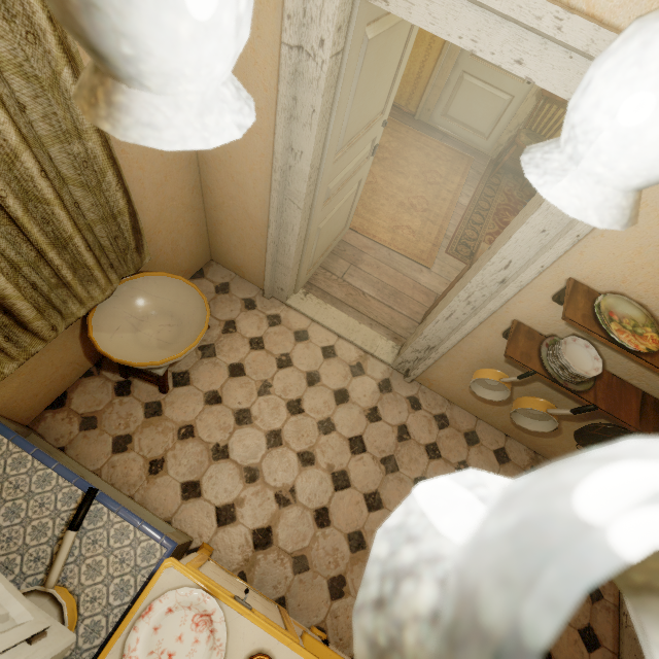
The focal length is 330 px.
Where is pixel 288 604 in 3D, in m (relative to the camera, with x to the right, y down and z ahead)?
(-0.24, 1.65, 1.97)

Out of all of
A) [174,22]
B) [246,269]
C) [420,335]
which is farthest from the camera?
[246,269]

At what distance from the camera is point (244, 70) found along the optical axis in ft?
5.37

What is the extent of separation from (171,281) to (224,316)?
0.61 metres

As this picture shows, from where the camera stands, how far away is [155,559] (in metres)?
1.32

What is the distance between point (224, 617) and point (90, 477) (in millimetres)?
1380

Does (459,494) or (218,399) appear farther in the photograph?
(218,399)

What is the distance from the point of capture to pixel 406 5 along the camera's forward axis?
117 centimetres

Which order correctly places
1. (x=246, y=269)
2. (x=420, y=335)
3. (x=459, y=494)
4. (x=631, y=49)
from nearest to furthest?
(x=459, y=494), (x=631, y=49), (x=420, y=335), (x=246, y=269)

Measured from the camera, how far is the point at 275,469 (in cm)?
232

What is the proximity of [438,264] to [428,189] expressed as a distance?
1282mm

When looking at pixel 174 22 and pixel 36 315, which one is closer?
pixel 174 22

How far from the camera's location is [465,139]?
17.1 ft

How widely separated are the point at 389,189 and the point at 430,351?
8.42 feet

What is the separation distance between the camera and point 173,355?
1990mm

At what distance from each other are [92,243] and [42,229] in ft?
0.87

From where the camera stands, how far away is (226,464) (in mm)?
2270

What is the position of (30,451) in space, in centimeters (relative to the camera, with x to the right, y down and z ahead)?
(-128, 52, 141)

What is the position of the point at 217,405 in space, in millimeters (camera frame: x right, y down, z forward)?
(-832, 563, 2453)

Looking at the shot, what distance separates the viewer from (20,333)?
163 cm

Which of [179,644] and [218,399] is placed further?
[218,399]

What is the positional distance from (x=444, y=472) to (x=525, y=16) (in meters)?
2.61

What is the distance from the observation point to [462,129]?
5133mm
